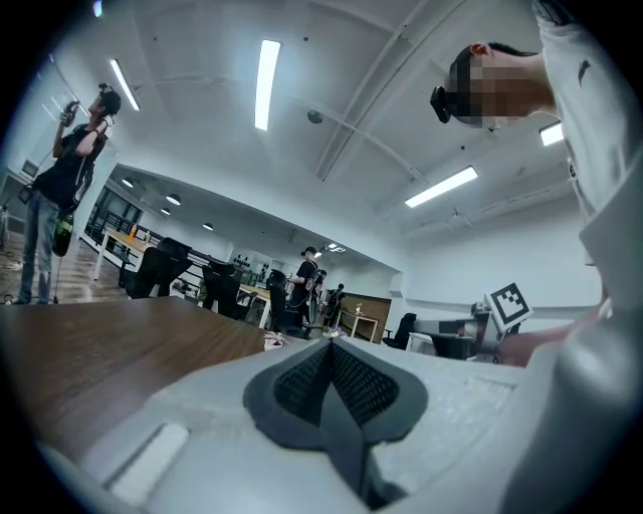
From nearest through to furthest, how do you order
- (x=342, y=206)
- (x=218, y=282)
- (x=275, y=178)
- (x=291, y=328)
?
(x=218, y=282) → (x=291, y=328) → (x=275, y=178) → (x=342, y=206)

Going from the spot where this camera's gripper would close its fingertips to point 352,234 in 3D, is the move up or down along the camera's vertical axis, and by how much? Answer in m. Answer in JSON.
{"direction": "up", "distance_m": 0.576}

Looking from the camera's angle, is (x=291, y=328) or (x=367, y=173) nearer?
(x=291, y=328)

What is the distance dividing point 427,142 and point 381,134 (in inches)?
26.99

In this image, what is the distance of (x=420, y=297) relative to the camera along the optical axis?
2.896 metres

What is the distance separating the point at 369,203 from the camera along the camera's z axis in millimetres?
3350

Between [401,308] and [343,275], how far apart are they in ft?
8.714

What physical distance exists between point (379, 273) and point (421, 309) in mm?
1837

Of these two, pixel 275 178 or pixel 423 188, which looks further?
pixel 275 178

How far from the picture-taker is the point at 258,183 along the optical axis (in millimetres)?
2604

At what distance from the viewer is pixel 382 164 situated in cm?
227.3

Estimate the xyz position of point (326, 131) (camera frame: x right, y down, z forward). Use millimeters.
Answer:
(37, -2072, 2005)

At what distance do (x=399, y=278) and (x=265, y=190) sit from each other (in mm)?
3582

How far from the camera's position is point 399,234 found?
11.670ft

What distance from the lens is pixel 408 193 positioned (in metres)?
2.547

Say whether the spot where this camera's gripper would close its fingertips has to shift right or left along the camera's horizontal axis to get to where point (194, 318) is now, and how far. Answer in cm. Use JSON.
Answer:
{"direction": "left", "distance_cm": 53.8}

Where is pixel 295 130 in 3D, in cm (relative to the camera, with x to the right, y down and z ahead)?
(-47.7, -221.6, 209.9)

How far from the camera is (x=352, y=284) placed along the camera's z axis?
216.08 inches

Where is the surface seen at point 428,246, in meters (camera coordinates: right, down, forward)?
(2.423, -0.291, 3.081)

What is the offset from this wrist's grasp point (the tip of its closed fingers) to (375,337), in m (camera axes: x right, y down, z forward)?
(1.456, 2.196, 3.778)

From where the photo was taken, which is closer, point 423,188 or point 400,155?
point 400,155

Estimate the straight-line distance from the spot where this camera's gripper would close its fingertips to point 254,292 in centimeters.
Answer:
214.0

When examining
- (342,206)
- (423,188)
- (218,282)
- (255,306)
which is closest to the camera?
(218,282)

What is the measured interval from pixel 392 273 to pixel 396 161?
9.586 ft

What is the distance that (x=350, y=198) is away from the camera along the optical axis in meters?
3.204

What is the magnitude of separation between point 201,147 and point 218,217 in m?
2.151

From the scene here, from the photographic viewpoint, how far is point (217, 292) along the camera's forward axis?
1442 millimetres
